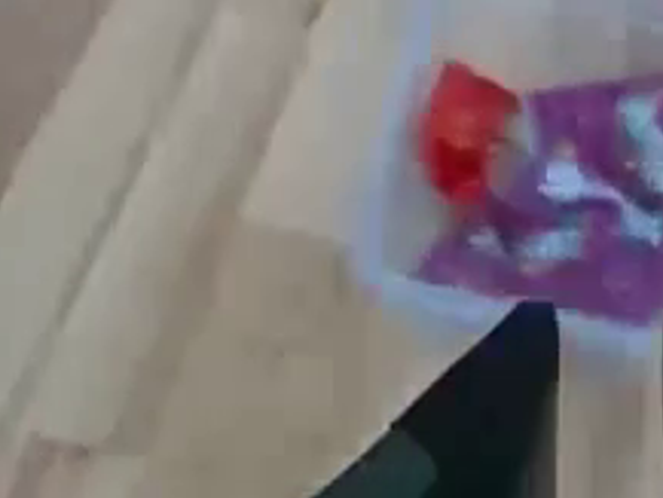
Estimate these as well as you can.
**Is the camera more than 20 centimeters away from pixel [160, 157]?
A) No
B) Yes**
B

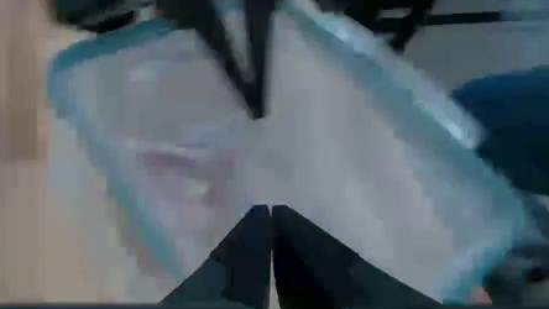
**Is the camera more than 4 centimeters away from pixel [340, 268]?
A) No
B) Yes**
B

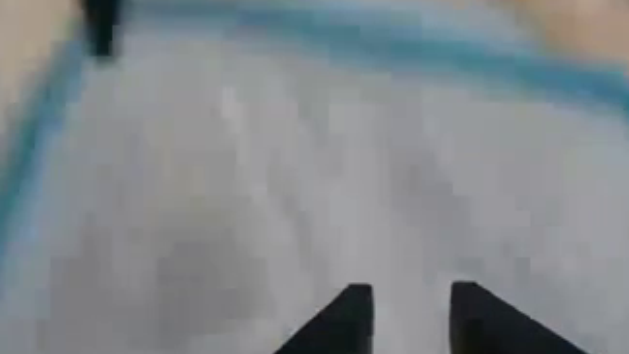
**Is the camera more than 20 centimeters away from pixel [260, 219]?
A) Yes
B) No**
A

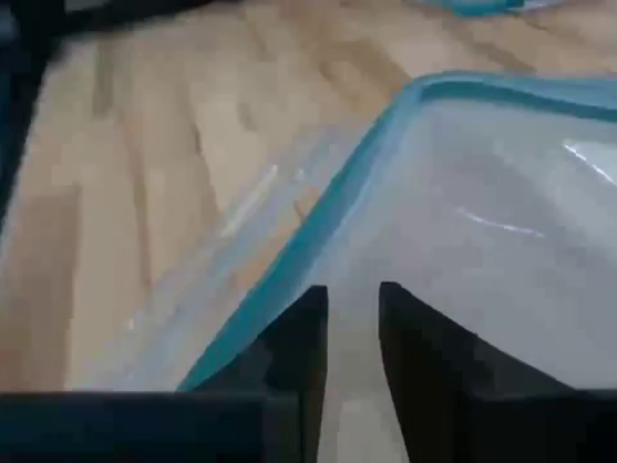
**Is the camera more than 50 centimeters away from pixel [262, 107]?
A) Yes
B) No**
B

